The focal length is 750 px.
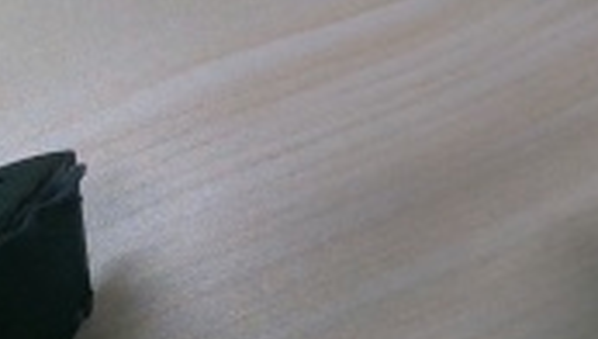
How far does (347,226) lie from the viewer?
0.108 metres

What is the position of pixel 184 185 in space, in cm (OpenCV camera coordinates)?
(-1.7, 0.2, 11.2)

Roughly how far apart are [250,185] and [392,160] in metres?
0.021

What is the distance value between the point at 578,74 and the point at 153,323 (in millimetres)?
76

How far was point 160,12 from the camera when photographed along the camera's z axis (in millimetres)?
127

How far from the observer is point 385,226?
0.108 meters

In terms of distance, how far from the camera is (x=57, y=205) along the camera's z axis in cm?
7.9

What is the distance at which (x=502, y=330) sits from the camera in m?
0.100

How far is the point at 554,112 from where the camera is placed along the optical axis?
11.6 cm

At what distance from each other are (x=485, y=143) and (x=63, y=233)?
6.3cm

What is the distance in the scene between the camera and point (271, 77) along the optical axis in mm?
120

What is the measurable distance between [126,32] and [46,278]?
0.058m

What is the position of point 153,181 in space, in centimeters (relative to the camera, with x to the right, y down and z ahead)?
(-2.1, 0.2, 11.2)

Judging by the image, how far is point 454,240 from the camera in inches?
4.19

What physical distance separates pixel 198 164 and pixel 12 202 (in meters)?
0.040

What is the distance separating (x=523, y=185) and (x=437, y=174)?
0.013 m

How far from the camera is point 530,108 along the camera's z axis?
11.6cm

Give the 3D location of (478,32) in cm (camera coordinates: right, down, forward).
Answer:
(3.0, -2.3, 12.3)
